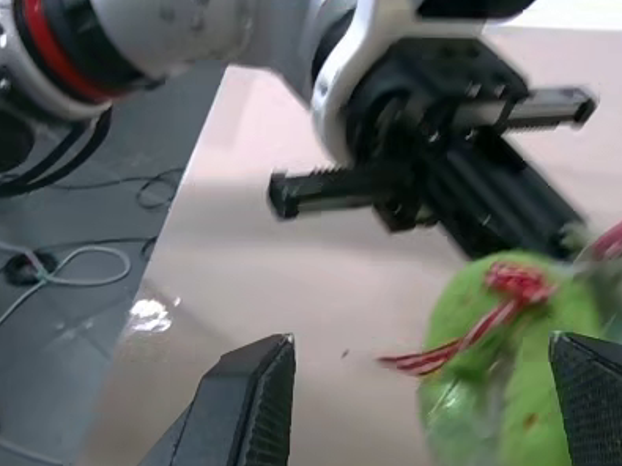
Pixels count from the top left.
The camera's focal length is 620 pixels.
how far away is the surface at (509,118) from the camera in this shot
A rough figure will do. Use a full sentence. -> The camera is separated from the surface at (509,118) by 20 centimeters.
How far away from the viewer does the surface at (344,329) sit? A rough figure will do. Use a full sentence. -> The z-distance from the camera to the surface at (344,329) is 33 centimeters.
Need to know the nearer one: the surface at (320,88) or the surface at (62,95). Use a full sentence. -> Of the surface at (320,88) and the surface at (62,95), nearest the camera position is the surface at (320,88).
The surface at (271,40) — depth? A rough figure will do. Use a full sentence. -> The camera's distance to the surface at (271,40) comes out to 26 centimeters.
